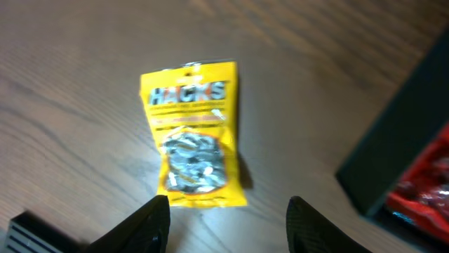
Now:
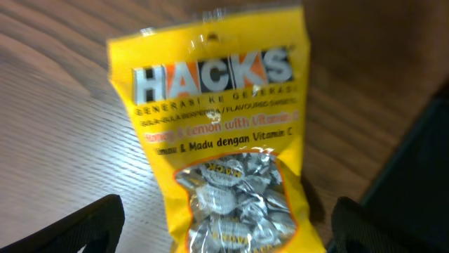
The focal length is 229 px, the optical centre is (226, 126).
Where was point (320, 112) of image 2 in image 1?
[362, 29]
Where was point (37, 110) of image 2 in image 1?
[182, 26]
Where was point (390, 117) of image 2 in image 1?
[418, 34]
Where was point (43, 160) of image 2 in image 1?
[179, 58]
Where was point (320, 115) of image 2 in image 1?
[361, 32]
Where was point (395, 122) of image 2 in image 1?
[422, 38]
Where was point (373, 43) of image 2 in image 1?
out of view
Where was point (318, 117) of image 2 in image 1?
[360, 33]
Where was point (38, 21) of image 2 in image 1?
out of view
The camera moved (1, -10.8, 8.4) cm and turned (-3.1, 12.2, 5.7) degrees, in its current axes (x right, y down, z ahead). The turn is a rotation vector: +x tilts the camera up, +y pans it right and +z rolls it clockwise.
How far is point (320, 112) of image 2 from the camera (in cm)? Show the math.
Same point in image 1: (362, 29)
Lens distortion: small
Corrected for the turn = (362, 29) rotated by (3.1, -12.2, -5.7) degrees = (295, 14)
Shift in y = 14 − 112 = -98 px
Pixels from centre = 14 − 126 = -112 px
Depth = (focal length × move down − pixels from centre × move ahead) ÷ shift = (229 × (-10.8) − (-112) × 8.4) ÷ (-98) = (-2473.2 − (-940.8)) ÷ (-98) = -1532.4 ÷ (-98) = 15.6 cm
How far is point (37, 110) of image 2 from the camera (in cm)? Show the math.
Same point in image 1: (182, 26)
Lens distortion: small
Corrected for the turn = (182, 26) rotated by (3.1, -12.2, -5.7) degrees = (115, 11)
Shift in y = 11 − 110 = -99 px
Pixels from centre = 11 − 126 = -115 px
Depth = (focal length × move down − pixels from centre × move ahead) ÷ shift = (229 × (-10.8) − (-115) × 8.4) ÷ (-99) = (-2473.2 − (-966)) ÷ (-99) = -1507.2 ÷ (-99) = 15.2 cm
